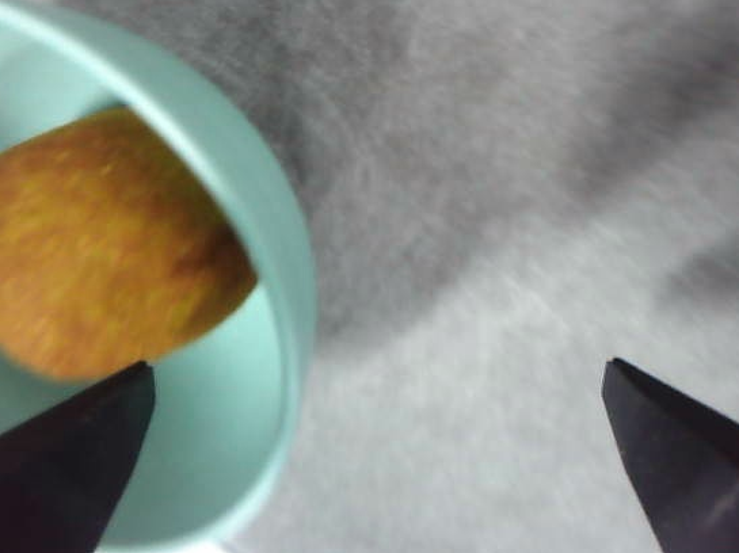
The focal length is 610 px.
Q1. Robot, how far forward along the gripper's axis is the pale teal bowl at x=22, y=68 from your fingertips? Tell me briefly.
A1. About 3.3 centimeters, forward only.

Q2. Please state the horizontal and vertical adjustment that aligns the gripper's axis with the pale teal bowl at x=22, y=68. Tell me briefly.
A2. Move 7.8 centimeters left and 5.7 centimeters up.

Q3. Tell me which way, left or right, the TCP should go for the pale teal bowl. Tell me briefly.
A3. Left.

